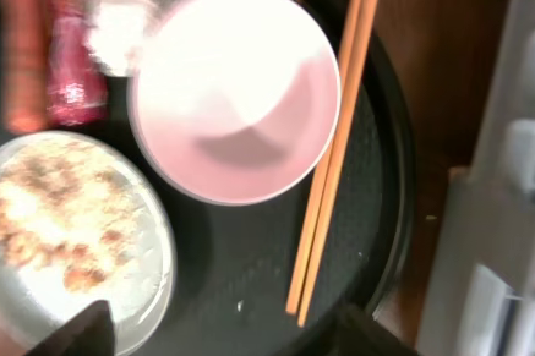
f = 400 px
Q: What's the approach-axis offset to the bowl at pixel [234, 94] from the fingertips, in m? A rough figure will do.
A: 0.20
Q: lateral delta fingertips to the bowl at pixel [234, 94]
(in m) A rough figure will do. Count right as positive.
A: 0.01
